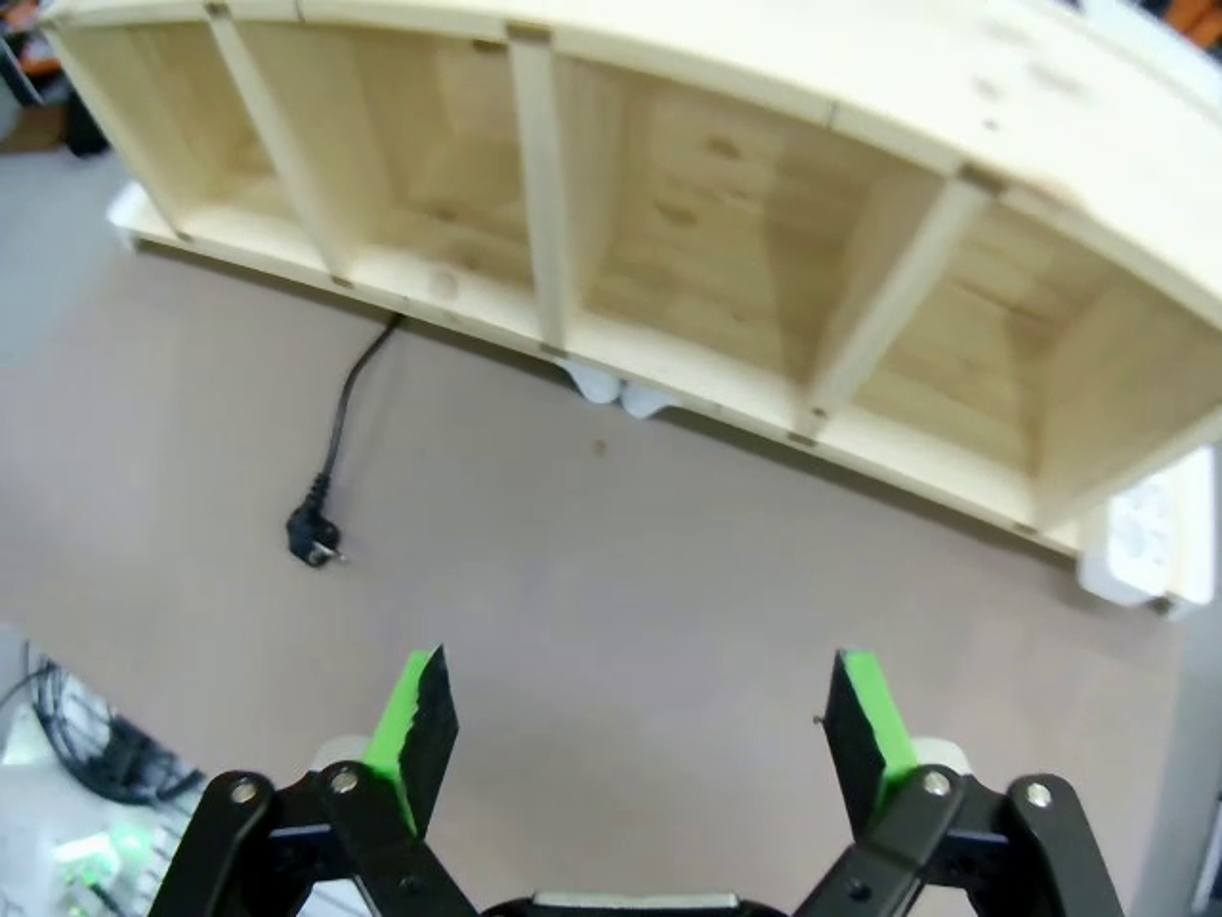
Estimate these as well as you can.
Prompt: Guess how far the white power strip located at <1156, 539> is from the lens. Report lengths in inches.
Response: 16.9

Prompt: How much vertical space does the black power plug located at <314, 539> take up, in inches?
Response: 1.0

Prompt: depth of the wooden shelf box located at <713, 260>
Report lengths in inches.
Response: 20.2

